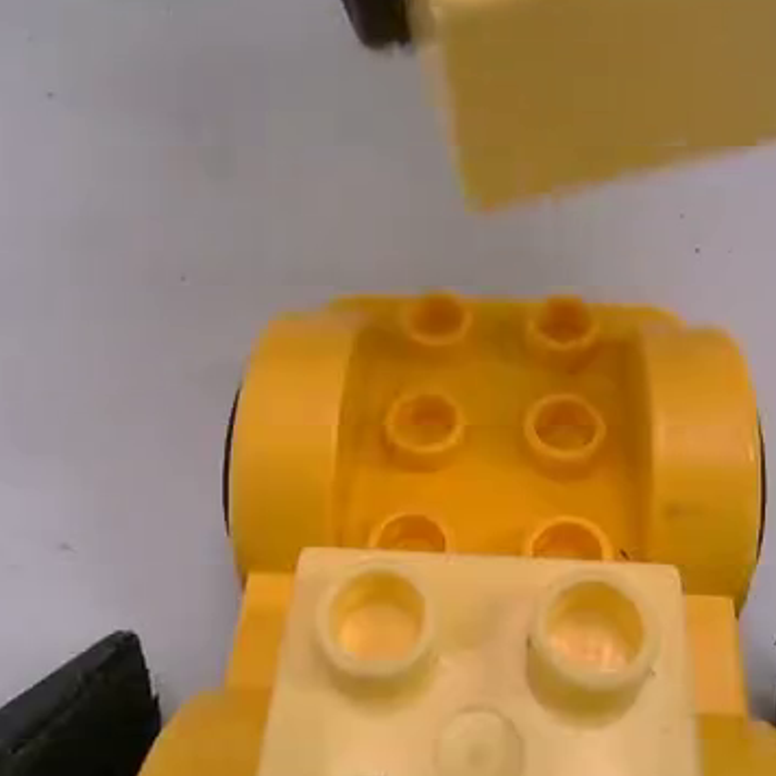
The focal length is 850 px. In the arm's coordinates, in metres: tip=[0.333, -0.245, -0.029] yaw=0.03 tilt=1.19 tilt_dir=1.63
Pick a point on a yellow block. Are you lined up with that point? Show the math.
Yellow block: pixel (480, 759)
Going straight down, the gripper lands at: (465, 672)
Gap right in the image ≈ 0.002 m
Gap up in the image ≈ -0.018 m
Image right, in the arm's axes = (cos(yaw), sin(yaw)) = (cos(0.03), sin(0.03)) = (1.000, 0.030)
Image up, in the arm's axes = (-sin(yaw), cos(yaw)) = (-0.030, 1.000)
Move = gap right × image right + gap up × image up = 0.002 × (1.000, 0.030) + (-0.018) × (-0.030, 1.000) = (0.003, -0.018) m
Target = tip + move = (0.333, -0.245) + (0.003, -0.018) = (0.336, -0.263) m
Distance to move = √(0.003² + (-0.018)²) = 0.018 m
Lined up (within 0.02 m)? 0.018 < 0.02, so yes
